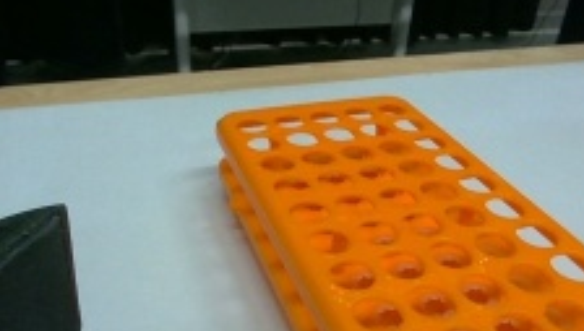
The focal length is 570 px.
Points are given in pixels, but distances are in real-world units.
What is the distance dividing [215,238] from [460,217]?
13.2 centimetres

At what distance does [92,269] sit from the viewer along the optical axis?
0.940 ft

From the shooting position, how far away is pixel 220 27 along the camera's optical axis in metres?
1.87

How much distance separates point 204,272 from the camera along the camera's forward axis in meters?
0.29

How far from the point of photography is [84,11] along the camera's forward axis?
5.662 feet

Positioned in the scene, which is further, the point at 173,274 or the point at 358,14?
the point at 358,14

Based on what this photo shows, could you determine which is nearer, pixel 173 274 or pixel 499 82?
pixel 173 274

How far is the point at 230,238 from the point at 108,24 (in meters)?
1.53

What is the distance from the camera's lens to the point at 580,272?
0.24 m

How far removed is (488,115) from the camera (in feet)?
1.55

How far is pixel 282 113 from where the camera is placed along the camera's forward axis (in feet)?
1.13

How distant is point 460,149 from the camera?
1.024 feet

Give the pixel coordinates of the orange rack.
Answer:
(439, 295)

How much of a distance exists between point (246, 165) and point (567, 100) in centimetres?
35.5

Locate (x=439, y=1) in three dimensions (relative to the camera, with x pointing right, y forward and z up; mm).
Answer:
(647, 2525, 715)

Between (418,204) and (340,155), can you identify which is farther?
(340,155)

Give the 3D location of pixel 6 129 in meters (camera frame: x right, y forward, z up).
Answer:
(-0.204, 0.410, 0.026)

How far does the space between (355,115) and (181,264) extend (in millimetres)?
142
